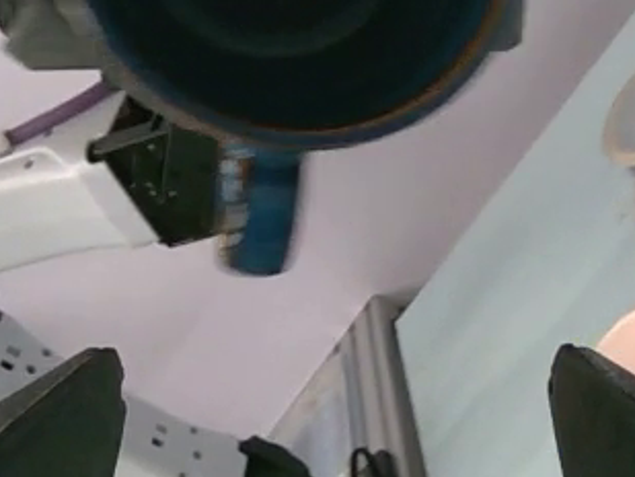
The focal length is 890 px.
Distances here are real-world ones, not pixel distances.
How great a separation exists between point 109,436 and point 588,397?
74 mm

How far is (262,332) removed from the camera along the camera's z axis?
93.0 centimetres

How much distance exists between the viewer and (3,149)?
0.403 meters

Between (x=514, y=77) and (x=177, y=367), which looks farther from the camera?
(x=177, y=367)

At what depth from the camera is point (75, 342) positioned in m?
0.928

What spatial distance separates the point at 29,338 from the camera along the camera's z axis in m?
0.536

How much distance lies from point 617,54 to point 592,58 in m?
0.096

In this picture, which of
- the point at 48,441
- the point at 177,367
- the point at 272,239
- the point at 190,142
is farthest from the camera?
the point at 177,367

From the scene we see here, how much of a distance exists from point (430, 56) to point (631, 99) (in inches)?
13.62

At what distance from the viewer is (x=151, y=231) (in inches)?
15.13

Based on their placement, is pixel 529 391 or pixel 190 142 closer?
pixel 190 142

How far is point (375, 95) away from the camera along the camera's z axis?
0.155 metres

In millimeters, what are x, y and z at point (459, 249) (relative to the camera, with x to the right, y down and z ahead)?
(126, 10, 781)

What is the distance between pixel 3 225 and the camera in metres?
0.405

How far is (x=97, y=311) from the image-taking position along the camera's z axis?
0.908m

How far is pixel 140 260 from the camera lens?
34.57 inches

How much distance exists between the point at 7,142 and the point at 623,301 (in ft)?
1.213

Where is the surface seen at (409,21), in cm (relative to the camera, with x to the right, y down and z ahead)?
(1.7, -4.0, 16.6)

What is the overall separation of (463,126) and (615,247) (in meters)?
0.266

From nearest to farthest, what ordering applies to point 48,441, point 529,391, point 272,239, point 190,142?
point 48,441 < point 272,239 < point 190,142 < point 529,391

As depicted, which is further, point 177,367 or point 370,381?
point 177,367

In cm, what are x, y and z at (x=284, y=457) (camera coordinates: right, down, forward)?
(-2.3, 15.3, 61.6)

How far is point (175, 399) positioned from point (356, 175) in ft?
1.099
